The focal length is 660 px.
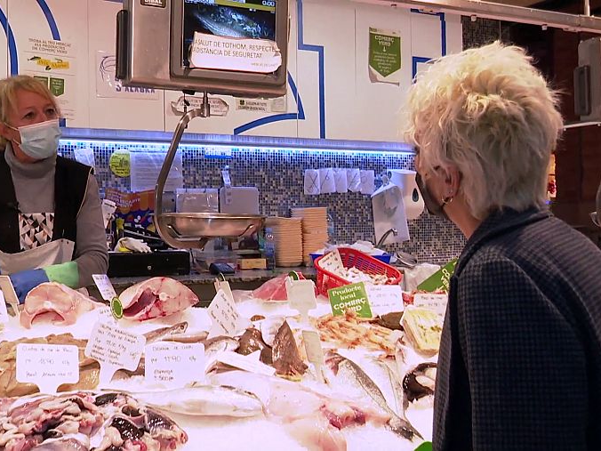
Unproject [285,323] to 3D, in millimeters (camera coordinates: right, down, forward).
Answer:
(-43, 283, 1898)

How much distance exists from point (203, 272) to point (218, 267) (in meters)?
0.18

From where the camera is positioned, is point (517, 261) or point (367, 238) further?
point (367, 238)

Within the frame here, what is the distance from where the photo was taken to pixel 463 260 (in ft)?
3.76

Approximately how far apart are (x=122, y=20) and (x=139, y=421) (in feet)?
3.92

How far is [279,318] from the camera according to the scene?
2138 mm

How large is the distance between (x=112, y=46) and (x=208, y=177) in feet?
4.27

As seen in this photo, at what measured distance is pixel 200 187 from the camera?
5.25 m

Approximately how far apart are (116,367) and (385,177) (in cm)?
453

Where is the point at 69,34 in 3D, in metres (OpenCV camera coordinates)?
(-1.52, -1.26, 4.28)

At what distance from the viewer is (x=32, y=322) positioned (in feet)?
6.70

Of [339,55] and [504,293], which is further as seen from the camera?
[339,55]

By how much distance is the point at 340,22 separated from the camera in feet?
17.0

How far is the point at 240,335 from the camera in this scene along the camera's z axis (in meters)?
1.91

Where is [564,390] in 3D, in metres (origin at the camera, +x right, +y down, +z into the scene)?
(0.41, 0.25, 1.03)

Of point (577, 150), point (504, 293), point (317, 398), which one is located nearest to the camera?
point (504, 293)

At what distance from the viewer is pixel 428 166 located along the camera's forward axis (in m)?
1.26

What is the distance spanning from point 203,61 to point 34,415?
1121mm

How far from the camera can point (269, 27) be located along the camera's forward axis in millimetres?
2037

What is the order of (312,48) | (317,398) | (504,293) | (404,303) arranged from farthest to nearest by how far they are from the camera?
1. (312,48)
2. (404,303)
3. (317,398)
4. (504,293)

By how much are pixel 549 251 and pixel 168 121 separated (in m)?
3.80

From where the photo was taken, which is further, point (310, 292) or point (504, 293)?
point (310, 292)

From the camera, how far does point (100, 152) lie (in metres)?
4.92
